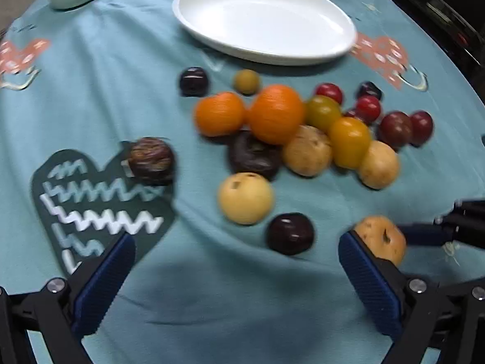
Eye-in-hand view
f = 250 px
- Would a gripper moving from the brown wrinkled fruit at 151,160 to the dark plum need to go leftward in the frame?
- No.
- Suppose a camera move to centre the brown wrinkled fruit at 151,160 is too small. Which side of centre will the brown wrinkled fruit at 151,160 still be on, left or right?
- Left.
